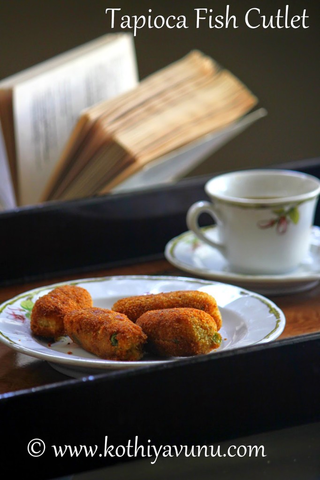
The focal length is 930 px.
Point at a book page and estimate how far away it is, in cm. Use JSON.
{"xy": [64, 107], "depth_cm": 78.4}
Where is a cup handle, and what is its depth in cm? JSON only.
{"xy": [195, 224], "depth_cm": 69.9}
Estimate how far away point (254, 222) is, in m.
0.666
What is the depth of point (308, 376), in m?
0.535
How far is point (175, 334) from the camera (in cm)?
53.5
